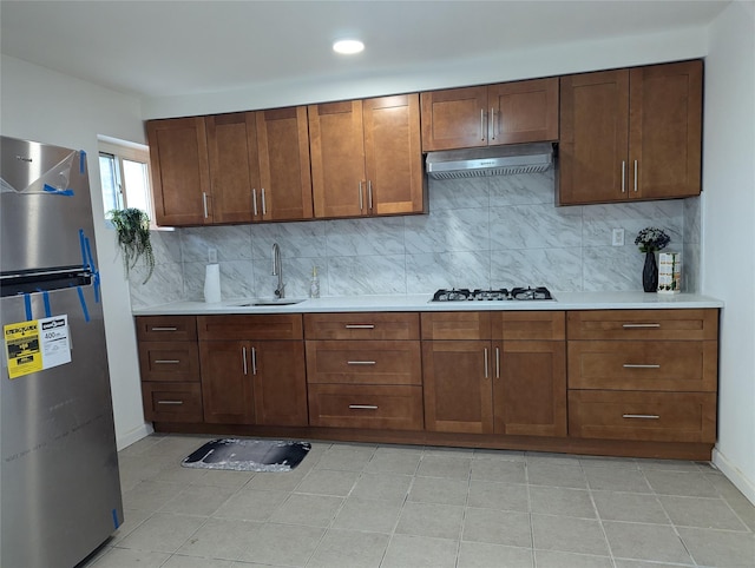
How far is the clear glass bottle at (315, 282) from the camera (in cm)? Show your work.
Edge pixels: (314, 266), (314, 298)
True span ≈ 23.5 cm
Apparent span = 298 − 266 = 32 px
Focal length ≈ 490 px
Depth = focal length × true span ÷ apparent span = 490 × 23.5 ÷ 32 = 359.8 cm
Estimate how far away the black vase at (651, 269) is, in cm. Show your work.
Edge pixels: (650, 251), (650, 292)
True span ≈ 25.7 cm
Apparent span = 292 − 251 = 41 px
Depth = focal length × true span ÷ apparent span = 490 × 25.7 ÷ 41 = 307.1 cm
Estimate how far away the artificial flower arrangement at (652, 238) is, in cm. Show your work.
Edge pixels: (634, 240), (670, 239)
True span ≈ 22.2 cm
Apparent span = √((670 − 634)² + (240 − 239)²) = 36 px
Depth = focal length × true span ÷ apparent span = 490 × 22.2 ÷ 36 = 302.2 cm
